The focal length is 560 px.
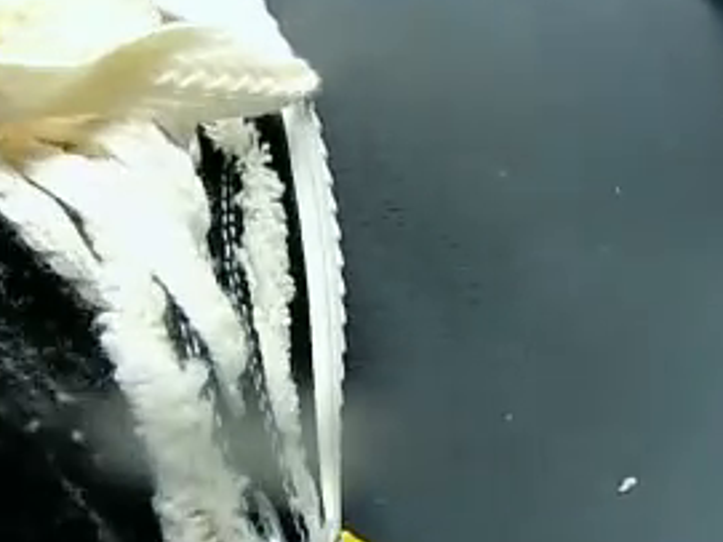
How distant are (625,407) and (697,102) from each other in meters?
0.091

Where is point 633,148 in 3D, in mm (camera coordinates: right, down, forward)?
(74, -35, 139)

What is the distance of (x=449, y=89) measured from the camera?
0.463 feet

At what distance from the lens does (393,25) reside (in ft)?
0.470

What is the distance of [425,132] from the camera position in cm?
14.0

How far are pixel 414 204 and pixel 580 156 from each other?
0.047 metres

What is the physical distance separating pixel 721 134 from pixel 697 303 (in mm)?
52

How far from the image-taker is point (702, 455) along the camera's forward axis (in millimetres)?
130

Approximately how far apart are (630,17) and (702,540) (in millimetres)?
154

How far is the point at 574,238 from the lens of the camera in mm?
137

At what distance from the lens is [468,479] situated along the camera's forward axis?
0.131 meters

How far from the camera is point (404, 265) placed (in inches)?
5.38

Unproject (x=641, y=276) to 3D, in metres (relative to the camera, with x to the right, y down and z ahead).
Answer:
(0.074, 0.000, 0.136)

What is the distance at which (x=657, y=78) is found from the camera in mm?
141

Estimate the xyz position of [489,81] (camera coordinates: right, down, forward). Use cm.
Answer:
(3.4, -5.1, 14.1)

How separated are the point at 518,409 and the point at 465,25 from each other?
10.2cm

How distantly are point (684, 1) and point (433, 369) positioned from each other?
0.142 m

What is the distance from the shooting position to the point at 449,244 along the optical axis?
0.137m
